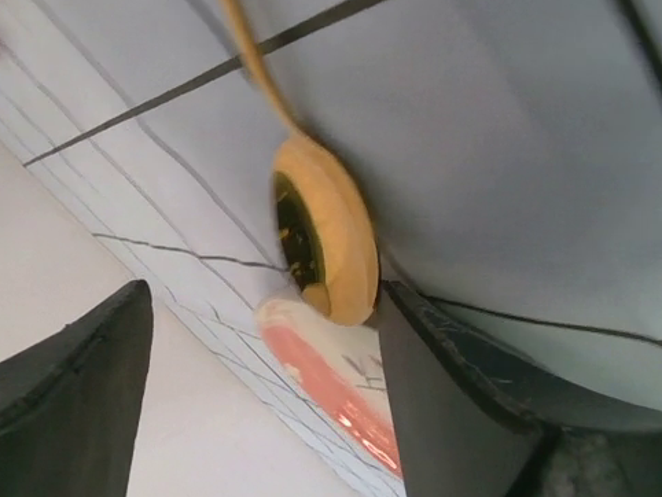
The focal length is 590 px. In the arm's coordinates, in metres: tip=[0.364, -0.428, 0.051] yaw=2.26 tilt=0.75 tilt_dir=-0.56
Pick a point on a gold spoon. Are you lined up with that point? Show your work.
Gold spoon: pixel (322, 231)
Where the gripper would land if lowered vertically: (305, 246)
Gap right in the picture ≈ 0.003 m
Gap up in the picture ≈ 0.012 m
Picture right, in the arm's axes = (cos(yaw), sin(yaw)) = (cos(2.26), sin(2.26)) = (-0.636, 0.772)
Picture up, in the arm's axes = (-sin(yaw), cos(yaw)) = (-0.772, -0.636)
Move = gap right × picture right + gap up × picture up = 0.003 × (-0.636, 0.772) + 0.012 × (-0.772, -0.636) = (-0.011, -0.005) m
Goal = tip + move = (0.364, -0.428) + (-0.011, -0.005) = (0.353, -0.433) m
Length of the move = √((-0.011)² + (-0.005)²) = 0.012 m
Lined up (within 0.02 m)? 0.012 < 0.02, so yes
